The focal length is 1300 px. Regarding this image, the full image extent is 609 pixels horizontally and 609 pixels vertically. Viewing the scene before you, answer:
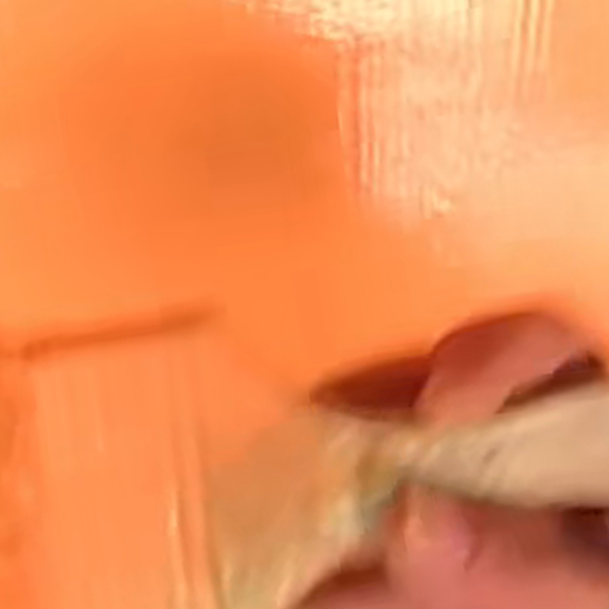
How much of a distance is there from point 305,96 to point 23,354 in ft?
0.79

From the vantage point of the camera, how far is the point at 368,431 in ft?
0.78

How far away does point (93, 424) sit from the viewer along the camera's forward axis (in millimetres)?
218

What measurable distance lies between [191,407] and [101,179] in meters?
0.22

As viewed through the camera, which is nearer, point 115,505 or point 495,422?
point 115,505

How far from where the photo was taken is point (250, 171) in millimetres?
433

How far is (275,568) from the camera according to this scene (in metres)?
0.23

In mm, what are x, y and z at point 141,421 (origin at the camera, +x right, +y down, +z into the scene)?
(-28, 20, 221)

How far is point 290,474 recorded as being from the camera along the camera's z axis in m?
0.23

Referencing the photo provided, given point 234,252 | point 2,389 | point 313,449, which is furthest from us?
point 234,252

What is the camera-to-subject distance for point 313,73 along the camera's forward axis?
1.437 feet

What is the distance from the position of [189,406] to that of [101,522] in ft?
0.08

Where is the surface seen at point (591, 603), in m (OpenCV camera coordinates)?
(0.052, 0.054, 0.240)

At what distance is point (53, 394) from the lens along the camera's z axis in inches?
8.43

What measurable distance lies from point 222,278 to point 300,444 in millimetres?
201

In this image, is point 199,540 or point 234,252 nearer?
point 199,540

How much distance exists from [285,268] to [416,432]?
0.19m

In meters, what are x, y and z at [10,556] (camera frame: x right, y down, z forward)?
(-0.049, 0.042, 0.215)

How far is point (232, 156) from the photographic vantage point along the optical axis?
1.426 ft

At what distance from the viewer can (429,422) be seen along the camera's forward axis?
241 millimetres

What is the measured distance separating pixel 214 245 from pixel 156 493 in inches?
8.45

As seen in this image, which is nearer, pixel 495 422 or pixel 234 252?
pixel 495 422

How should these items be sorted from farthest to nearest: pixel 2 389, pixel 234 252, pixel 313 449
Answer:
pixel 234 252, pixel 313 449, pixel 2 389
